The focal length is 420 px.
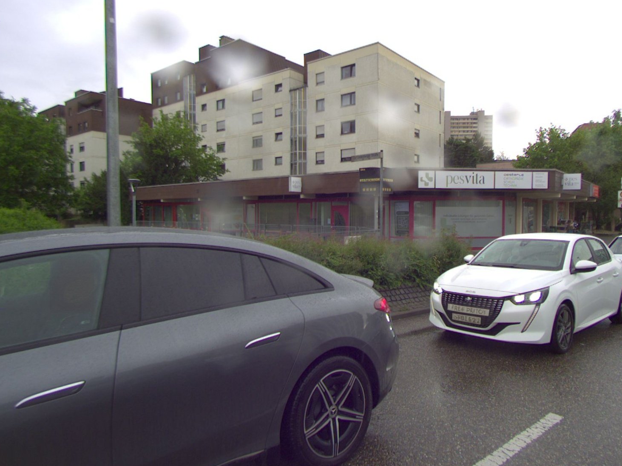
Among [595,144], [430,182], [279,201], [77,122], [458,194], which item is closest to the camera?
[430,182]

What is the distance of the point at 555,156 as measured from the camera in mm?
41130

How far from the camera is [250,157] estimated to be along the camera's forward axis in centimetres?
5211

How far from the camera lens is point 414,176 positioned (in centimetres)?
2003

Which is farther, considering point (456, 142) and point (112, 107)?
point (456, 142)

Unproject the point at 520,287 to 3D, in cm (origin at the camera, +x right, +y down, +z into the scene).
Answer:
(251, 62, 497)

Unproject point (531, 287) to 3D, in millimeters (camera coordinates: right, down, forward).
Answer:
(2616, 624, 4909)

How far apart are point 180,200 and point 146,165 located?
19.4 ft

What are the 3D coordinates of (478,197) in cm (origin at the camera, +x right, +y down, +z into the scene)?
(865, -177, 2144)

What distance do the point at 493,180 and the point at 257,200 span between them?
15231 mm

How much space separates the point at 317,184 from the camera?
23.7 metres

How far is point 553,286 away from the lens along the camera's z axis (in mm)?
4898

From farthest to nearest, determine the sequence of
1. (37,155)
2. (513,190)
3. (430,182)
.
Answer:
(37,155) → (513,190) → (430,182)

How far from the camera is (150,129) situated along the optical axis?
127 ft

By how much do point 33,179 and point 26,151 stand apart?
8.63 ft

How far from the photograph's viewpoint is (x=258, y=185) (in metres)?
27.0

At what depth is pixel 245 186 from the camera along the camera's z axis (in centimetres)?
2778

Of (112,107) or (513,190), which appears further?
(513,190)

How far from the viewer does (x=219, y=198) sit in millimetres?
31451

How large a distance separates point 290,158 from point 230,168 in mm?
11103

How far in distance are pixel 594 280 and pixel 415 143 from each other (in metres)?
41.9

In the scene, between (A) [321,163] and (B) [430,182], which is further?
(A) [321,163]

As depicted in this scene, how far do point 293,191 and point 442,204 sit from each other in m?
8.59
